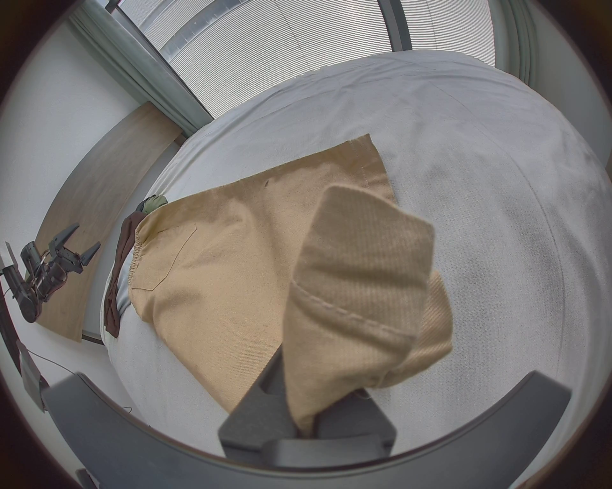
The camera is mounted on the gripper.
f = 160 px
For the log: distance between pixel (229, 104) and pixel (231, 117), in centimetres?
48.8 cm
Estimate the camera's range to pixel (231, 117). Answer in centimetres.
64.1 cm
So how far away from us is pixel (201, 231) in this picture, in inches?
8.7 in
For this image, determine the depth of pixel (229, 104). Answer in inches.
34.9 in
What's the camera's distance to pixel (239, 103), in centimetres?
89.1 cm
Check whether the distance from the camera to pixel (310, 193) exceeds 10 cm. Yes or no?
yes
